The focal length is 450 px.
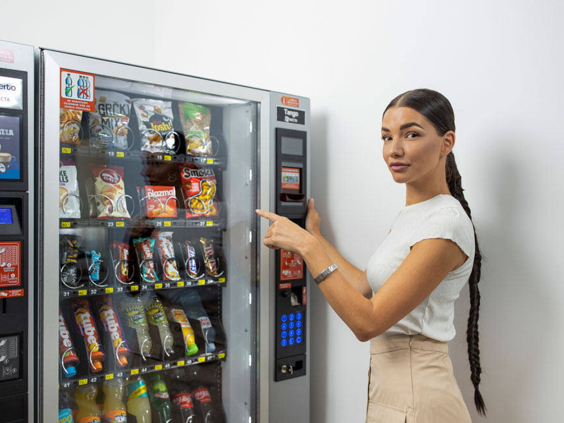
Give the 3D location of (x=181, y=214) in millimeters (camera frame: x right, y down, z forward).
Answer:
(-448, 14, 1989)

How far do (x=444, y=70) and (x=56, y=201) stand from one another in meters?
1.49

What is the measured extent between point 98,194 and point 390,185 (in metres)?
1.23

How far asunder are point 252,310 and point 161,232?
0.54 metres

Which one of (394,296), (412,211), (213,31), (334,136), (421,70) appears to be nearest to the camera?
(394,296)

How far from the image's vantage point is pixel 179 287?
2.06m

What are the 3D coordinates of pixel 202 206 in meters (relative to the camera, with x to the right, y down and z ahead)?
(-0.36, -0.02, 2.05)

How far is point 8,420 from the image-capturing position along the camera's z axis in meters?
1.43

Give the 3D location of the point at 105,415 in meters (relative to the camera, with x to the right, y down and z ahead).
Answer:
(-0.73, 0.84, 1.84)

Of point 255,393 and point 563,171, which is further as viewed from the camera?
point 255,393

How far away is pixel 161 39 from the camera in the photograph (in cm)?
339

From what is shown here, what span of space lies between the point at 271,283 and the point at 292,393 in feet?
1.72

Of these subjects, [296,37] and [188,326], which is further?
[296,37]

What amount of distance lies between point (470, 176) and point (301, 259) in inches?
31.3

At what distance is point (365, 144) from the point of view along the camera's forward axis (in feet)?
6.79

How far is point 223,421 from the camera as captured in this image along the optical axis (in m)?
2.14

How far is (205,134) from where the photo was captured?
6.73 feet

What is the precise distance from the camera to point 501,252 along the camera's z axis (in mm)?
1571

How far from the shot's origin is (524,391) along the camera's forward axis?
1.51 metres

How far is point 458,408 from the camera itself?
1.30m

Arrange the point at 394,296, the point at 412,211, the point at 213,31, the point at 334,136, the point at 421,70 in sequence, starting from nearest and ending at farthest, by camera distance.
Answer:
the point at 394,296 → the point at 412,211 → the point at 421,70 → the point at 334,136 → the point at 213,31

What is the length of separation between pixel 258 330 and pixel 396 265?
823mm

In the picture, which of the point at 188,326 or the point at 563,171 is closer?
the point at 563,171
